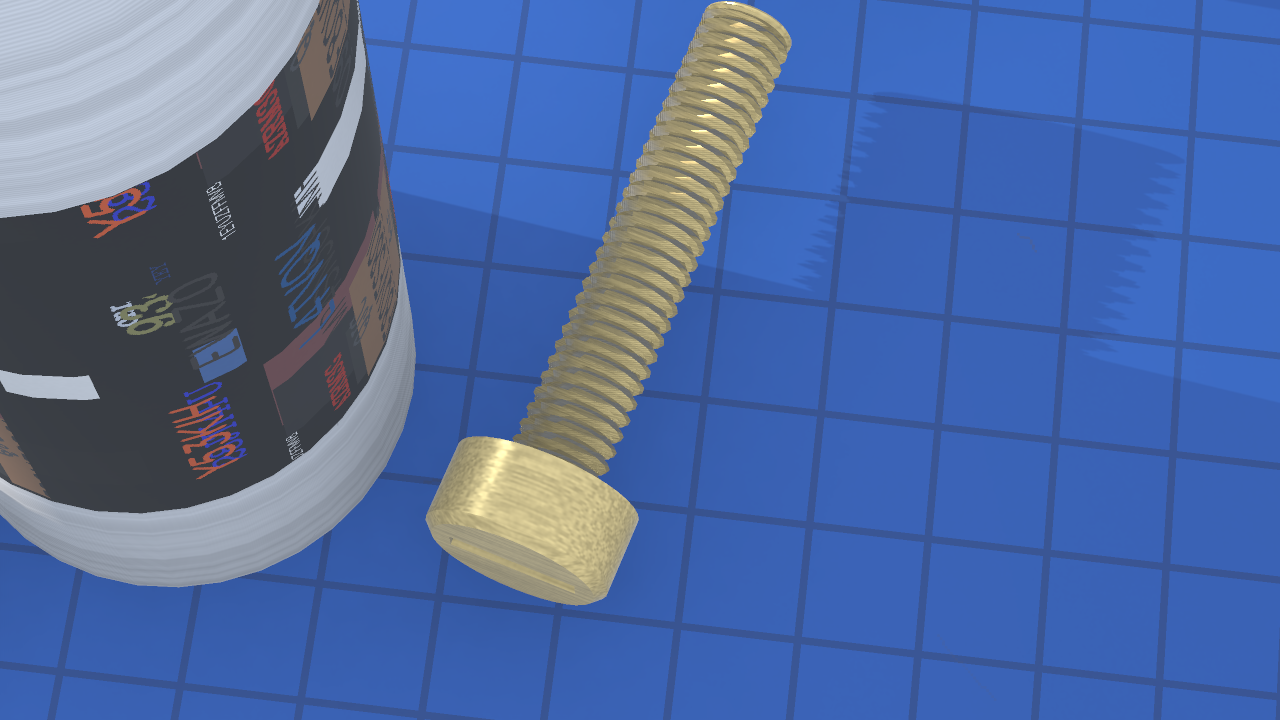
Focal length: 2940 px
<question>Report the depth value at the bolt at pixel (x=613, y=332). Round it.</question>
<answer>0.46m</answer>
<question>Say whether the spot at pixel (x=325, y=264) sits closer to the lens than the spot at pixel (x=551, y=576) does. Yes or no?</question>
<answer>Yes</answer>
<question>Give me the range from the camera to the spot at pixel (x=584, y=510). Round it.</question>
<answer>0.44m</answer>
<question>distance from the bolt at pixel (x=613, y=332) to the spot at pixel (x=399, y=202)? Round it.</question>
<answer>0.05m</answer>
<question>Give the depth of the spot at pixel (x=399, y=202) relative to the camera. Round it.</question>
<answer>0.49m</answer>
